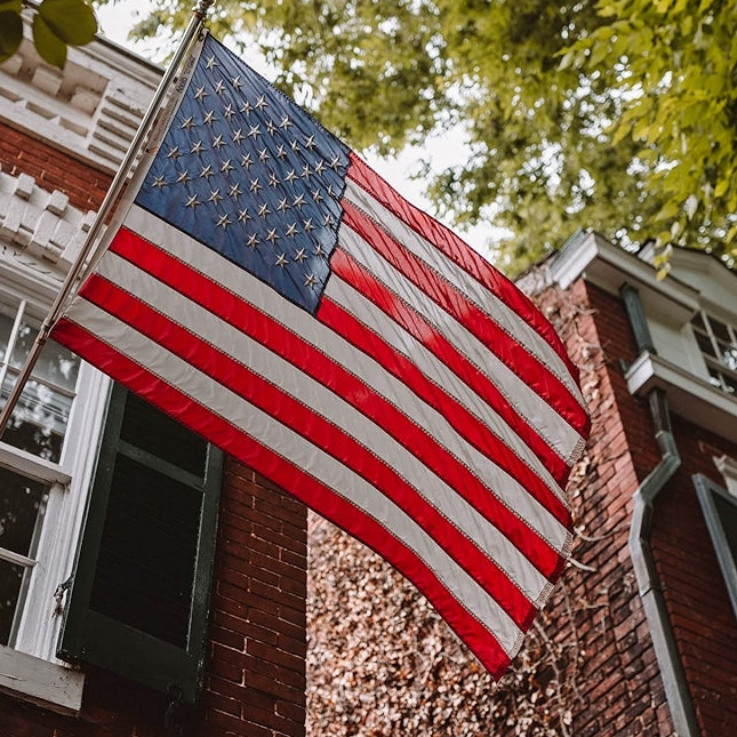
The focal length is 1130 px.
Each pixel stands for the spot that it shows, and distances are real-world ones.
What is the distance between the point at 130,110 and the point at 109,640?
3.85 m

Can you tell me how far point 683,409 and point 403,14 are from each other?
6339 mm

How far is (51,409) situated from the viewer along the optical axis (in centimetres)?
589

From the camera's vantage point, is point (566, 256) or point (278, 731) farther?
point (566, 256)

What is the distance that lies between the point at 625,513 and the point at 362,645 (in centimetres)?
303

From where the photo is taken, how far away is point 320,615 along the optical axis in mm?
10885

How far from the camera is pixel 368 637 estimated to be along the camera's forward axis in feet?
33.3

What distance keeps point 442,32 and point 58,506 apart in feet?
26.4

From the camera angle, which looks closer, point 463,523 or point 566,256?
point 463,523

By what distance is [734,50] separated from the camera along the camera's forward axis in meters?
6.72

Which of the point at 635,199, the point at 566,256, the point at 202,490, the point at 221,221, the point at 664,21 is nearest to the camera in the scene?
the point at 221,221

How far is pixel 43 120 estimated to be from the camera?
7071 millimetres

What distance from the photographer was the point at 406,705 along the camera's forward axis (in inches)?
372

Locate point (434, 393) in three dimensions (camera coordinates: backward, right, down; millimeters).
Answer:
(-4962, 291, 110)

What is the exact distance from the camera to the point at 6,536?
522cm

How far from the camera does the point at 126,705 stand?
15.9ft

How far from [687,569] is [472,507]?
362 cm

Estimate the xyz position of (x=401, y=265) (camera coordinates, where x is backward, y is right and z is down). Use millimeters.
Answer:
(-5192, 152, -473)

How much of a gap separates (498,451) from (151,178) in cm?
194

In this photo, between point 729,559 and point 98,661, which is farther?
point 729,559

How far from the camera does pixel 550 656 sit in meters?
8.32

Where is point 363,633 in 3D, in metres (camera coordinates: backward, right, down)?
(-10.23, -0.04, 2.39)

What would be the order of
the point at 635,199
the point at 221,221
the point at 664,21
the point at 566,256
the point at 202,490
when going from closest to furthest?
the point at 221,221, the point at 202,490, the point at 664,21, the point at 566,256, the point at 635,199
